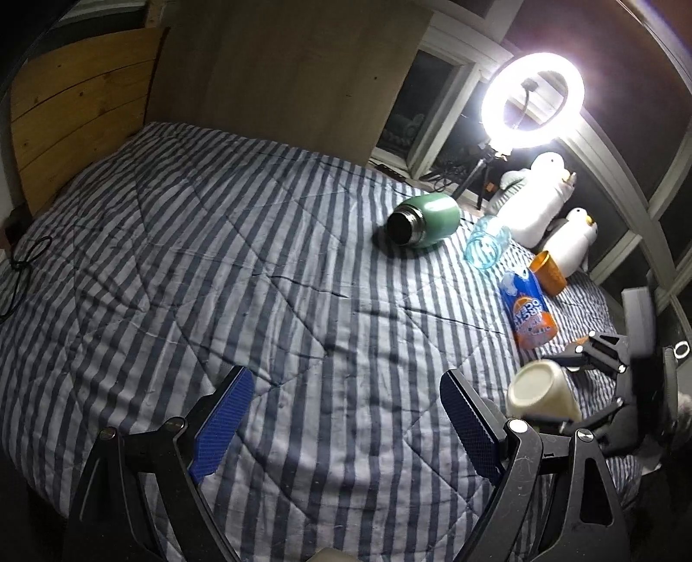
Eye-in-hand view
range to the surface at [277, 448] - 16.5 cm
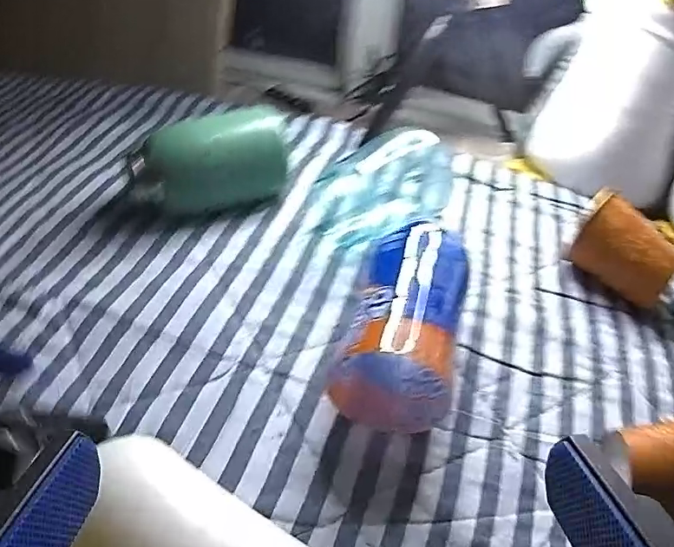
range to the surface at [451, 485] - 25.9 cm
